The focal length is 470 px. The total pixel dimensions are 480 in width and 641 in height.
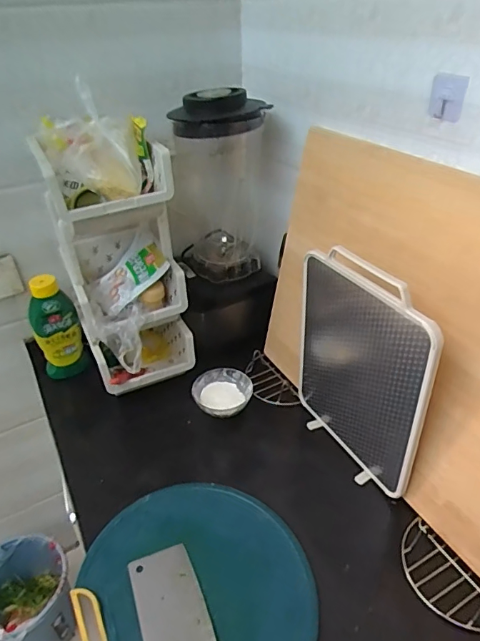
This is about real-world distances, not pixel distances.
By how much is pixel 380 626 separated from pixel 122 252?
882 mm

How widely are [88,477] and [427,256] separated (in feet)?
2.90

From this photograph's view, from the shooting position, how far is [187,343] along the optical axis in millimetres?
1018

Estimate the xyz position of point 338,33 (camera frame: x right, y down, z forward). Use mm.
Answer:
(159, -463, 766)

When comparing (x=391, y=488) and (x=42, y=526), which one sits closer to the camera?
(x=391, y=488)

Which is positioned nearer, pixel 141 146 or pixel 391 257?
pixel 391 257

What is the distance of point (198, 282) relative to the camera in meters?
1.11

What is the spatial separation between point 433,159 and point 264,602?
26.57 inches

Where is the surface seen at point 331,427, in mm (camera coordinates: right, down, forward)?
(182, 213, 947)

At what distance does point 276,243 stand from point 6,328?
0.66m

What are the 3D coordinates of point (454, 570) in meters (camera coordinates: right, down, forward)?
(0.317, 0.368, 0.700)

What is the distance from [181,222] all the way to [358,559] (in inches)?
29.97

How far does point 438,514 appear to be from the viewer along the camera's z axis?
72.8 cm

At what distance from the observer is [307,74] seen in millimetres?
871

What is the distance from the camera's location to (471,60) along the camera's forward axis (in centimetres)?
59.4

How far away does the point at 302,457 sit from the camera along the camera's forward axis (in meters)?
1.02

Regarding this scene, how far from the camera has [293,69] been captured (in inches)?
35.56

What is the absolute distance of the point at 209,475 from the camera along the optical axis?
111.1 centimetres

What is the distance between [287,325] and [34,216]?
0.57 m

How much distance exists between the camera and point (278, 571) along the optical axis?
0.70 metres

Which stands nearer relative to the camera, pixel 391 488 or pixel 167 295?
pixel 391 488

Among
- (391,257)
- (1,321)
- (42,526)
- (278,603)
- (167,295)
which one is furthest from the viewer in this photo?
(42,526)

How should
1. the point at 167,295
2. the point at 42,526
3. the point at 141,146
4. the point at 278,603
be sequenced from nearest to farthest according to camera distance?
the point at 278,603 → the point at 141,146 → the point at 167,295 → the point at 42,526
